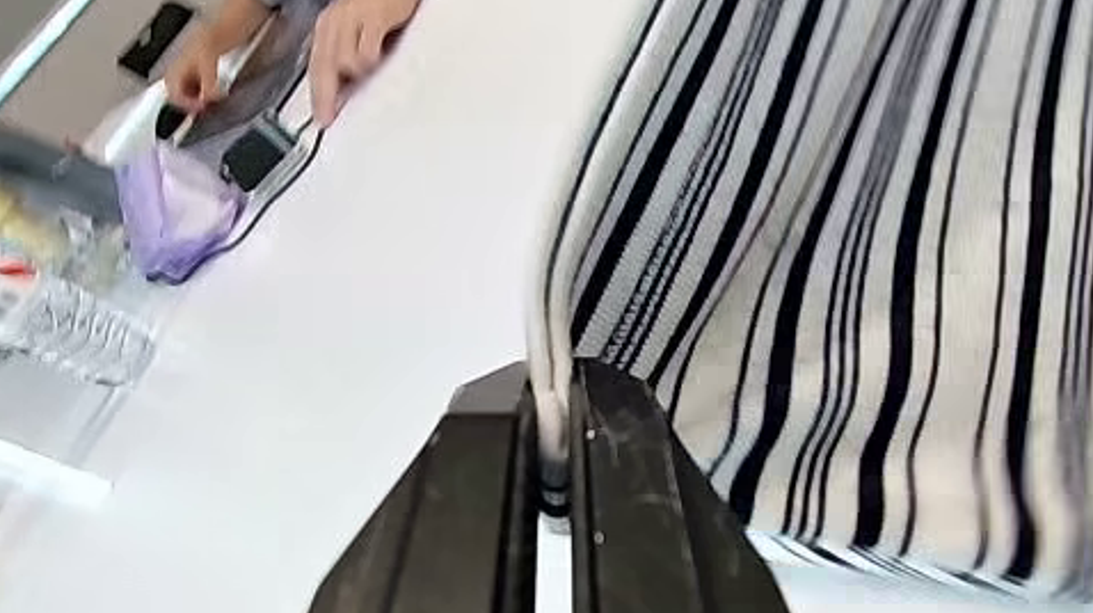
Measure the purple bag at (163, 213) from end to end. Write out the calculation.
True span ≈ 10.7 cm
Opposite edges: (131, 246), (210, 167)
Apparent span = sqrt((210 - 131)^2 + (246 - 167)^2) = 112 px
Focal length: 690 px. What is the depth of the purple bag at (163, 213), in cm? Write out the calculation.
Distance = focal length * true span / apparent span = 690 * 10.7 / 112 = 65.9 cm
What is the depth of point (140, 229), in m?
0.659
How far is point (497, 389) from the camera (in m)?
0.083
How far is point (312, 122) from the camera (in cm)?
69.6
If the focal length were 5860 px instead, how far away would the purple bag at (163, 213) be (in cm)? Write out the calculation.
Distance = focal length * true span / apparent span = 5860 * 10.7 / 112 = 559.8 cm
